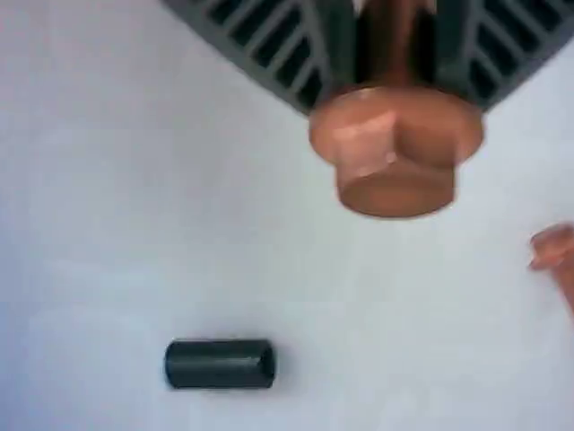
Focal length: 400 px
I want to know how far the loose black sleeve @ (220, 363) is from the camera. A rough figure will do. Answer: Approx. 0.25 m.
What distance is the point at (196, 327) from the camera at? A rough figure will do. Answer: Approx. 0.26 m.
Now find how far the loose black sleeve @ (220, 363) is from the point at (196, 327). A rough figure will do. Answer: Approx. 0.03 m.
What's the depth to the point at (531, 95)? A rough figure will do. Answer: Approx. 0.30 m.
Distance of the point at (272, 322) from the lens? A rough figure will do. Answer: Approx. 0.27 m.
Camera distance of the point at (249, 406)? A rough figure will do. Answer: Approx. 0.26 m.
